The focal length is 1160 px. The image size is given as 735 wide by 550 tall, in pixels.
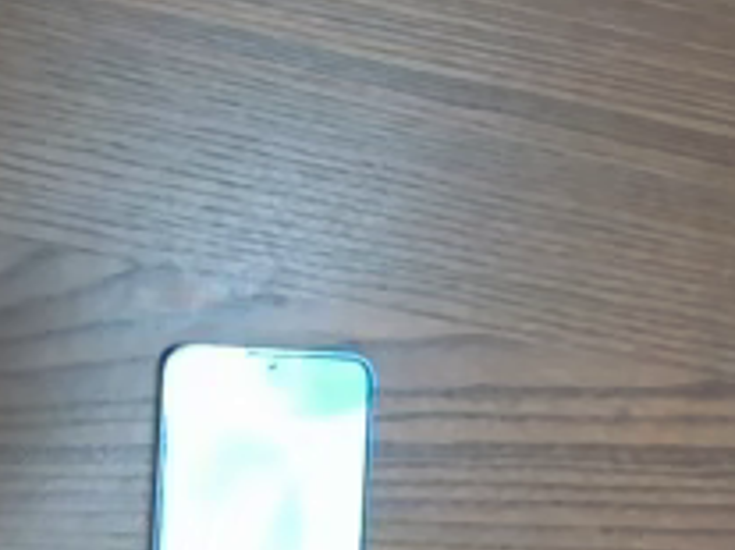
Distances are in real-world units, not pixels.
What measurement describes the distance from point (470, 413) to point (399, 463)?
0.03 metres

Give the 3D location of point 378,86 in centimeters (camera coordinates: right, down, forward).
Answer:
(0.2, -6.9, 43.0)

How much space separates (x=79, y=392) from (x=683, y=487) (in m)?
0.23

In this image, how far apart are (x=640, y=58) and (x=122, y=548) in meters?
0.27

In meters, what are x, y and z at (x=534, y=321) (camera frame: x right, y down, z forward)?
(0.060, 0.017, 0.449)

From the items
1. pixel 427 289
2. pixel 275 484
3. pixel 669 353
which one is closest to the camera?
pixel 275 484

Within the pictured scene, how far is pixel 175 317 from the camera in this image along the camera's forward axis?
0.40 m

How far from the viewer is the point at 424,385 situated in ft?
1.43

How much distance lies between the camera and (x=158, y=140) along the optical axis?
403mm

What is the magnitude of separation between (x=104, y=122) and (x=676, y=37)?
0.741 ft

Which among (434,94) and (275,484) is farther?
(434,94)

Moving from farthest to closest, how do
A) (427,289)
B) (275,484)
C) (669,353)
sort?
(669,353)
(427,289)
(275,484)

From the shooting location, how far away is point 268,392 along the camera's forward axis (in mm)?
406

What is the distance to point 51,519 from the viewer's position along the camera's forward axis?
388 millimetres

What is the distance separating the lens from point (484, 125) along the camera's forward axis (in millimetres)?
444

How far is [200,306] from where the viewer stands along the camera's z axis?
1.334 feet

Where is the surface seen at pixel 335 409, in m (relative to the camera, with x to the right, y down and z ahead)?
(-0.013, 0.047, 0.413)

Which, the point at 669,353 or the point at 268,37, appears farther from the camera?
the point at 669,353

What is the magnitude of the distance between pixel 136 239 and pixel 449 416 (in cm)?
13.2

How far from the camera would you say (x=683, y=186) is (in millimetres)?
471

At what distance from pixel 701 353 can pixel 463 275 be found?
0.331 feet

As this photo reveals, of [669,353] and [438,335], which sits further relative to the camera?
[669,353]

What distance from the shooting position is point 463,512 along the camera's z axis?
0.44 m
